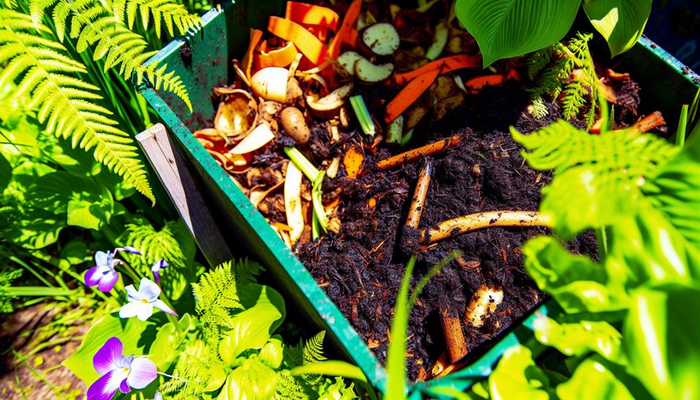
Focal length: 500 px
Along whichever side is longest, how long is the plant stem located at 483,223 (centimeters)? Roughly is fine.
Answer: 16 centimeters.
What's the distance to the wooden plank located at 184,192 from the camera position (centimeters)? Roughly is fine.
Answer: 69 centimeters.
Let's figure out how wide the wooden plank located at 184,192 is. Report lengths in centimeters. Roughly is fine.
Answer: 4 centimeters.
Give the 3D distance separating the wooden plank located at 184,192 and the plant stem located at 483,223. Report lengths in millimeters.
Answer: 411 millimeters.
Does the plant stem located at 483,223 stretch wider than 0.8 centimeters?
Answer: Yes.
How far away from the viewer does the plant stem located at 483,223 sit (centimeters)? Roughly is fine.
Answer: 64 centimeters.
